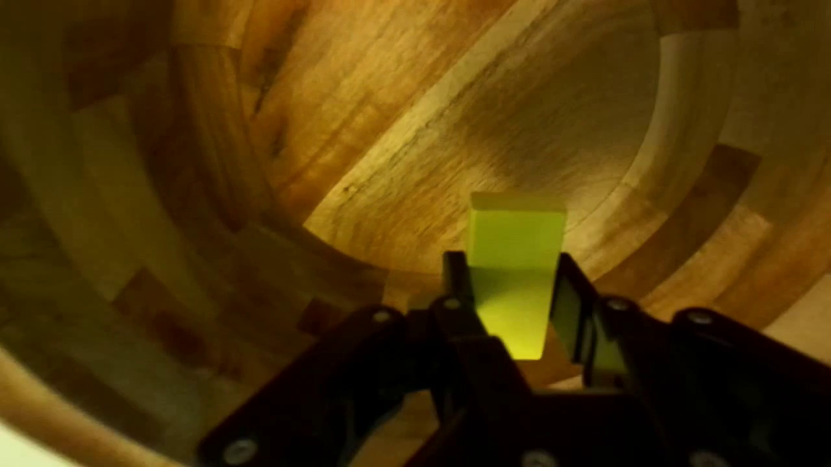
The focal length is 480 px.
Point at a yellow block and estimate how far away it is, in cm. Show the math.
Position in the image: (517, 221)
Opposite edges: (470, 270), (553, 280)
Span in pixels = √((553 − 470)² + (280 − 270)²) = 84 px
Physical span ≈ 2.8 cm
Depth = focal length × physical span ÷ span in pixels = 480 × 2.8 ÷ 84 = 16.0 cm
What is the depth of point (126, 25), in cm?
15.3
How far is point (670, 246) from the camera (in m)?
0.225
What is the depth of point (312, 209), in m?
0.248
